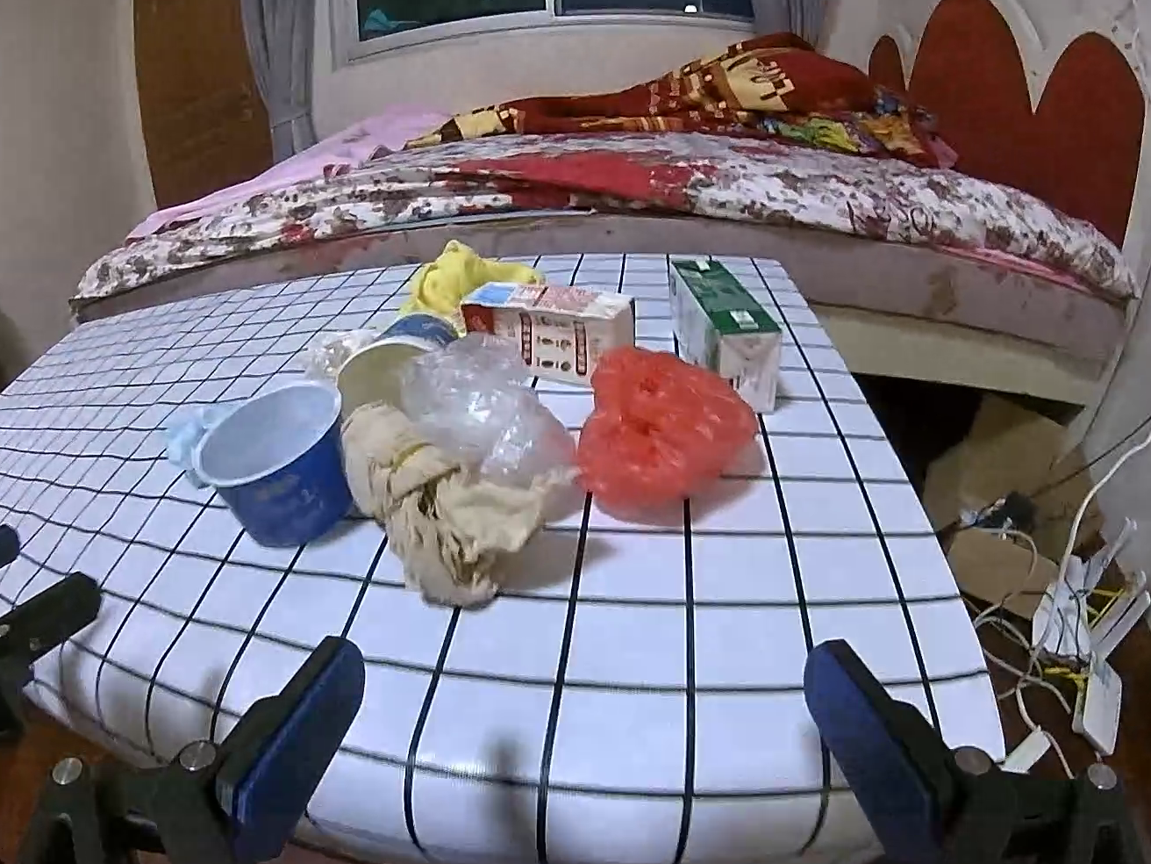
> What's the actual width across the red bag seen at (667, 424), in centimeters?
6.8
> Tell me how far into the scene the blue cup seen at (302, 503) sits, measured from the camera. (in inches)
8.8
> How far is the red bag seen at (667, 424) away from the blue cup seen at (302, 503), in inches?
6.6
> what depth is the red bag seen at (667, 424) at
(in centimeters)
22.3
